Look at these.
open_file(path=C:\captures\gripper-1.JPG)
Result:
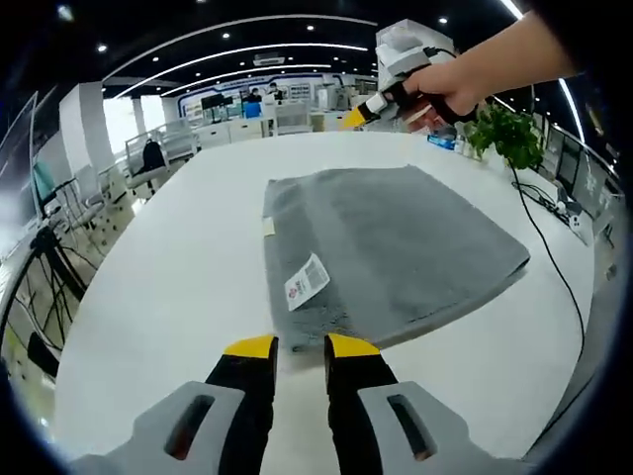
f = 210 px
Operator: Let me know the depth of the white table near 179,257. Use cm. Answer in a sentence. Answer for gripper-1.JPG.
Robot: Seen from the camera, the white table near 179,257 lies at a depth of 23.6 centimetres.
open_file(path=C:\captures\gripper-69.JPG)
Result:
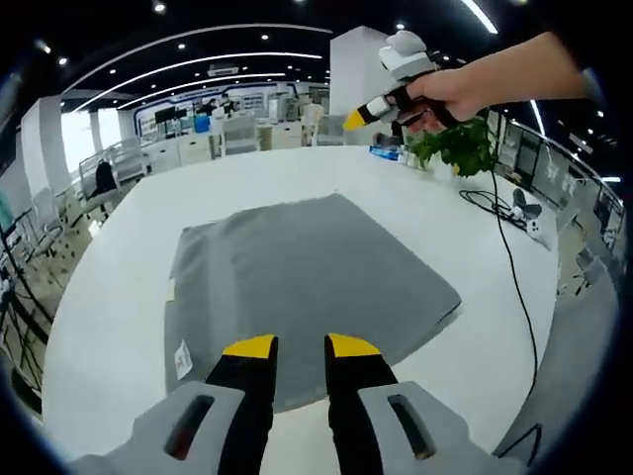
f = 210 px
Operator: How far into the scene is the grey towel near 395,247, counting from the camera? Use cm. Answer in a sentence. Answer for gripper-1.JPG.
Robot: The grey towel near 395,247 sits 23.5 centimetres from the camera.
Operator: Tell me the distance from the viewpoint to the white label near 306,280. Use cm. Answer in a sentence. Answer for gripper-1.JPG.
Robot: The white label near 306,280 has a depth from the camera of 17.5 centimetres.
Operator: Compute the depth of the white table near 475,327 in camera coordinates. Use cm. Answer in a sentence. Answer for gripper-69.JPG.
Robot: The camera is separated from the white table near 475,327 by 19.6 centimetres.
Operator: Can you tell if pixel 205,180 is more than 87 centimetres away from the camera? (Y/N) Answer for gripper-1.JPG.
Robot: N
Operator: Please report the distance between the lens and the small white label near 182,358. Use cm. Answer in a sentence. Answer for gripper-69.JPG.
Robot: Looking through the camera, the small white label near 182,358 is about 16.7 centimetres away.
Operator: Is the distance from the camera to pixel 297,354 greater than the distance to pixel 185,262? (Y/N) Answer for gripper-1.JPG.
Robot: N
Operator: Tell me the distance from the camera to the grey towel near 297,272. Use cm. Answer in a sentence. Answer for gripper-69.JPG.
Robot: The camera depth at the grey towel near 297,272 is 28.5 centimetres.
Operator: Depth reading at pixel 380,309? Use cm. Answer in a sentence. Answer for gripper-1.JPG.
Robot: The estimated depth of pixel 380,309 from the camera is 17.1 centimetres.
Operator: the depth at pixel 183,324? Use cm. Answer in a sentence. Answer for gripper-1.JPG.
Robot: The distance from the camera to pixel 183,324 is 15.9 centimetres.
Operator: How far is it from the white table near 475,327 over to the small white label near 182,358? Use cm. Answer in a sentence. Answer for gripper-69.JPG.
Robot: The actual distance between the white table near 475,327 and the small white label near 182,358 is close to 35.6 centimetres.
